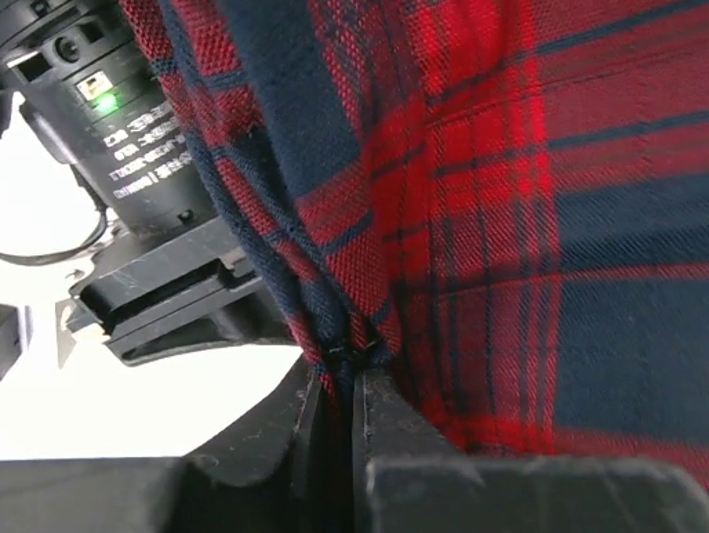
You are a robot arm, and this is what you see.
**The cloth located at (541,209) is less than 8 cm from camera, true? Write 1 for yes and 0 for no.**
0

